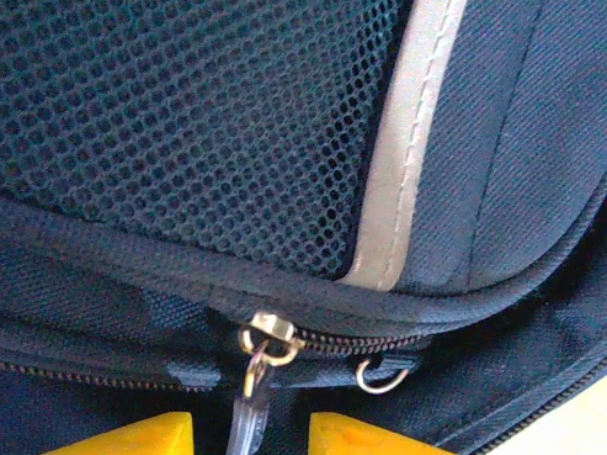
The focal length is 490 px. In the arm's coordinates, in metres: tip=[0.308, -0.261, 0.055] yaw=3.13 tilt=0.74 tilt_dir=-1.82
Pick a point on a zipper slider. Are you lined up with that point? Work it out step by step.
Zipper slider: pixel (251, 406)
Going straight down, the gripper lands at: (250, 406)
Gap right in the picture ≈ -0.003 m
Gap up in the picture ≈ 0.001 m
Picture right, in the arm's axes = (cos(yaw), sin(yaw)) = (cos(3.13), sin(3.13)) = (-1.000, 0.012)
Picture up, in the arm's axes = (-sin(yaw), cos(yaw)) = (-0.012, -1.000)
Move = gap right * picture right + gap up * picture up = -0.003 * (-1.000, 0.012) + 0.001 * (-0.012, -1.000) = (0.003, -0.001) m
Goal = tip + move = (0.308, -0.261) + (0.003, -0.001) = (0.311, -0.262) m
Length of the move = sqrt(0.003^2 + (-0.001)^2) = 0.003 m
Lined up (within 0.02 m)? 0.003 < 0.02, so yes
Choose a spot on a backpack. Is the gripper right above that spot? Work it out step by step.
Backpack: pixel (251, 196)
Going straight down, the gripper lands at: (250, 406)
Gap right in the picture ≈ -0.006 m
Gap up in the picture ≈ 0.031 m
Picture right, in the arm's axes = (cos(yaw), sin(yaw)) = (cos(3.13), sin(3.13)) = (-1.000, 0.012)
Picture up, in the arm's axes = (-sin(yaw), cos(yaw)) = (-0.012, -1.000)
Move = gap right * picture right + gap up * picture up = -0.006 * (-1.000, 0.012) + 0.031 * (-0.012, -1.000) = (0.006, -0.031) m
Goal = tip + move = (0.308, -0.261) + (0.006, -0.031) = (0.314, -0.292) m
Length of the move = sqrt(0.006^2 + (-0.031)^2) = 0.032 m
Lined up (within 0.02 m)? 0.032 >= 0.02, so no
